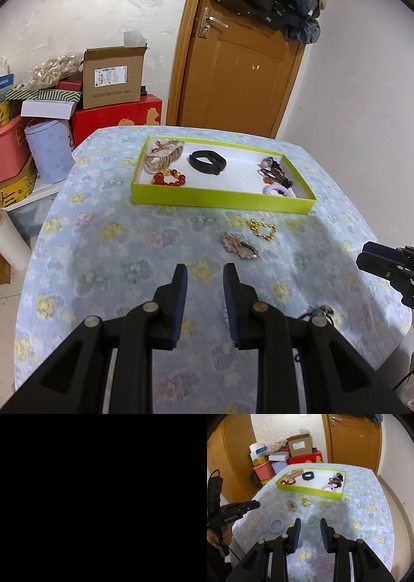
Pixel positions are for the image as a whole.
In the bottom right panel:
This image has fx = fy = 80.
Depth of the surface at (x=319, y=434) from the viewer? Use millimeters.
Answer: 720 millimeters
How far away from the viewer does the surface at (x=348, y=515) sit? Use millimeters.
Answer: 198 millimeters
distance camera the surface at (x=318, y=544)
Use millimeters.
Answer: 160 millimeters
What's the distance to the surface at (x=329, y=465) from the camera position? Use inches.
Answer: 16.8 inches
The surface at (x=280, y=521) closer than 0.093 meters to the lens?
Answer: no
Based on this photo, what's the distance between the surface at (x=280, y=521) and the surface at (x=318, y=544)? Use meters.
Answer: 0.129 meters
